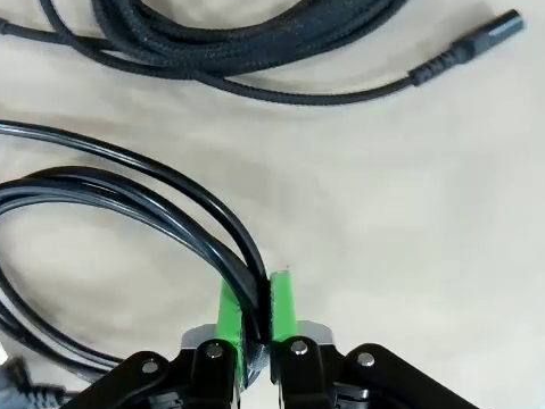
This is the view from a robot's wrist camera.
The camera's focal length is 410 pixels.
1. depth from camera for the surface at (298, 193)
approx. 16.8 cm
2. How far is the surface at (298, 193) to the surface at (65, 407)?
approx. 11.8 cm
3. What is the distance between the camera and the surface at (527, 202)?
approx. 18.1 cm
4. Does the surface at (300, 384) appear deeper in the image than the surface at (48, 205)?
no
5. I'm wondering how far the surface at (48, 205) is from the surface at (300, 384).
approx. 13.1 cm
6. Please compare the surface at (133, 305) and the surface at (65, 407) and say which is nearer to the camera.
the surface at (65, 407)
